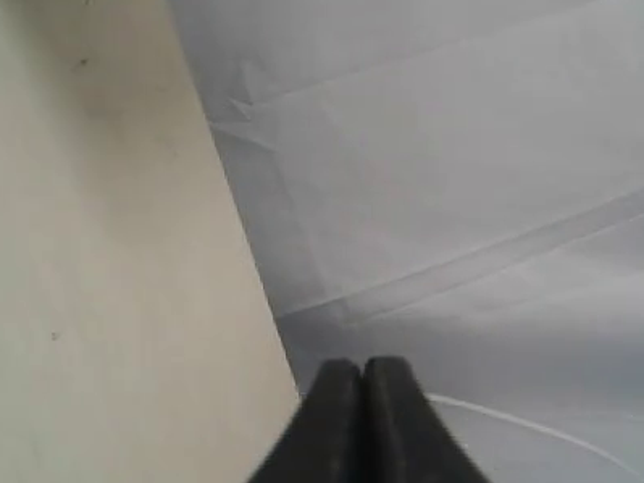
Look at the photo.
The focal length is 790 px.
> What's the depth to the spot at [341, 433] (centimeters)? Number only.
9.4
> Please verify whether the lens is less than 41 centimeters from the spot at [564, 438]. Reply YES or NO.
NO
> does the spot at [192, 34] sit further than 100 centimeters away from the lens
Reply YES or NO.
NO
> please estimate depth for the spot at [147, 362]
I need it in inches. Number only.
19.5
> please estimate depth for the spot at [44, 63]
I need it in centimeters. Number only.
45.7
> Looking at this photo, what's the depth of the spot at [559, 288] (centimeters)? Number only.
80.0
